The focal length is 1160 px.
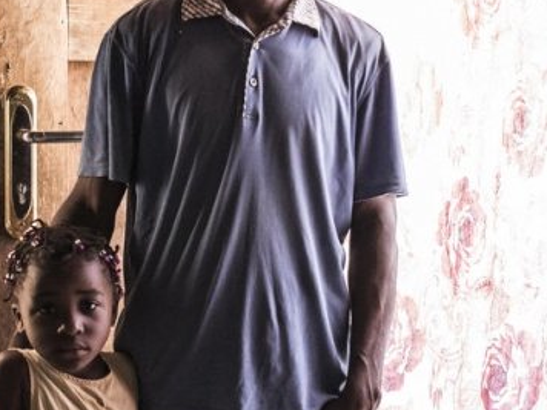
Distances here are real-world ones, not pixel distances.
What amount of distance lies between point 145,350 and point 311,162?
1.18ft

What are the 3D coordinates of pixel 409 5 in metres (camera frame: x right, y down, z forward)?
(0.27, -0.39, 2.30)

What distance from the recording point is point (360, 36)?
1738mm

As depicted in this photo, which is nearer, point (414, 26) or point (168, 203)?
point (168, 203)

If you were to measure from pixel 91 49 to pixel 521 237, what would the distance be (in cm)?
91

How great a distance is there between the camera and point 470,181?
2.21 metres

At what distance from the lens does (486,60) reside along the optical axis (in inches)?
86.0

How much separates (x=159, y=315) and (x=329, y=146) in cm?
35

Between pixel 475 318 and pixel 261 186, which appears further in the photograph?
pixel 475 318

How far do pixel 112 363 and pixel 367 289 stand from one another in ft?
1.26

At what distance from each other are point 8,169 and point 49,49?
0.80ft

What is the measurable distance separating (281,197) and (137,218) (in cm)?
23

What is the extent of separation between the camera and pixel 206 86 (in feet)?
5.42

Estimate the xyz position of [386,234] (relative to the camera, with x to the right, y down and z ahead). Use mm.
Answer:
(167, 43, 1721)

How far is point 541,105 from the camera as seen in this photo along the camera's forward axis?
83.5 inches

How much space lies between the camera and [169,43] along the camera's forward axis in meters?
1.68

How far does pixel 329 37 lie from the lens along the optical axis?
1.71 metres

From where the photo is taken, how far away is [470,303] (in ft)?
7.27

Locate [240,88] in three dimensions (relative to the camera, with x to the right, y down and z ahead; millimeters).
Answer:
(-47, -165, 1647)

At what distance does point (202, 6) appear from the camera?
1675 millimetres

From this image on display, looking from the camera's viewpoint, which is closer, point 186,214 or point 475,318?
point 186,214
